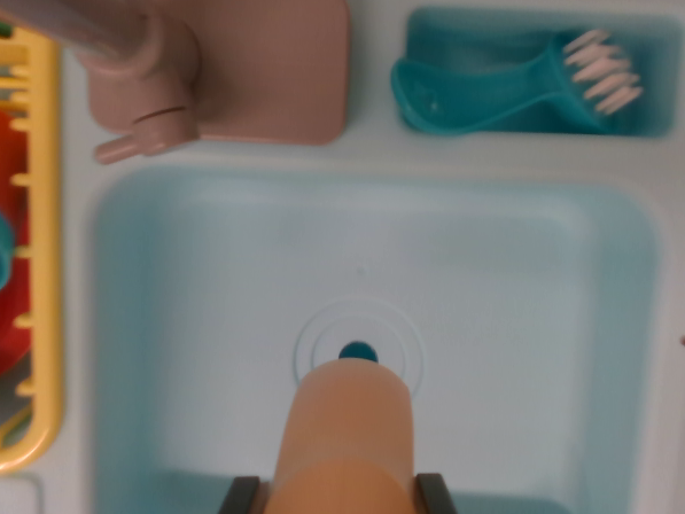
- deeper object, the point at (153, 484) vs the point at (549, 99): The point at (153, 484)
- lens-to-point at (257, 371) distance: 31.6cm
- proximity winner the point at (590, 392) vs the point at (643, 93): The point at (643, 93)
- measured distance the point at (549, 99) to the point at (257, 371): 16.8cm
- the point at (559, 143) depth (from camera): 24.2cm
